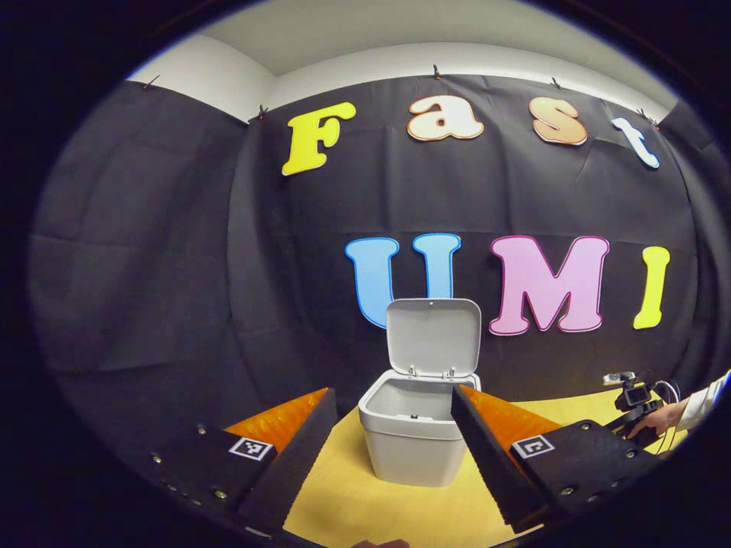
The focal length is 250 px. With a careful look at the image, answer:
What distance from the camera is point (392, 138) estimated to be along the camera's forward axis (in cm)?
67.0

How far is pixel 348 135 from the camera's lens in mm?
716

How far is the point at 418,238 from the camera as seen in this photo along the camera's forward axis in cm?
66.9

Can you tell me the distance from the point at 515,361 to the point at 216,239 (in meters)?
1.094

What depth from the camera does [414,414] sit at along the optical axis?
520mm

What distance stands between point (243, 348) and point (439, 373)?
0.697 meters

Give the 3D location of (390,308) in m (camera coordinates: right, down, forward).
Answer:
(0.050, 0.081, 0.496)

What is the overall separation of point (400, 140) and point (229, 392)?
1.154m

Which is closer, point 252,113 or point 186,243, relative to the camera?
point 186,243

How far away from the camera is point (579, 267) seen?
480mm

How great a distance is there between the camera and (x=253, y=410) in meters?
0.764

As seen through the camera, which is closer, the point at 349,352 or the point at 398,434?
the point at 398,434

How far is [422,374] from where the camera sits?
0.499 m

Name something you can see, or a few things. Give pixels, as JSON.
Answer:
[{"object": "pale wooden desktop", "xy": [391, 510]}]

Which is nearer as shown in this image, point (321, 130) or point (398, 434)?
point (398, 434)

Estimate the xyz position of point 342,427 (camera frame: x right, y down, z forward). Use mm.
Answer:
(-88, 547, 626)

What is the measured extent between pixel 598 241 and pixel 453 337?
53.6 centimetres

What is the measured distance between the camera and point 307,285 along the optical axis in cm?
83.1
